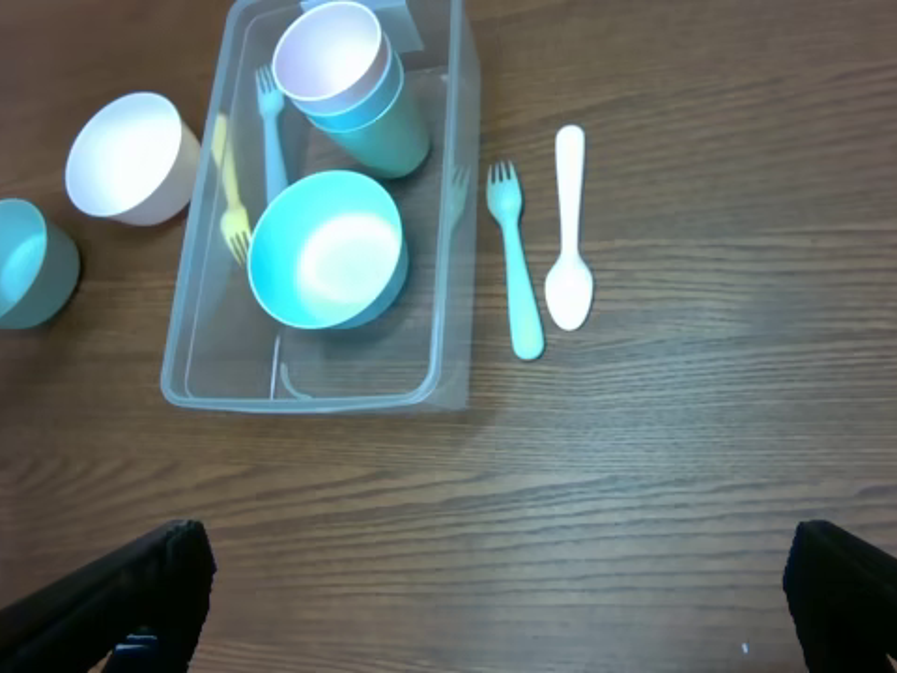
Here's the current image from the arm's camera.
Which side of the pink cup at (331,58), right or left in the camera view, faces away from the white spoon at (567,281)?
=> Left.
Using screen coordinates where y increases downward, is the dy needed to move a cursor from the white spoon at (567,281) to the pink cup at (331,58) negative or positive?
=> Negative.
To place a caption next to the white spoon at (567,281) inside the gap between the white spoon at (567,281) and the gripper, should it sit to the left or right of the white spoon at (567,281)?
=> Left.
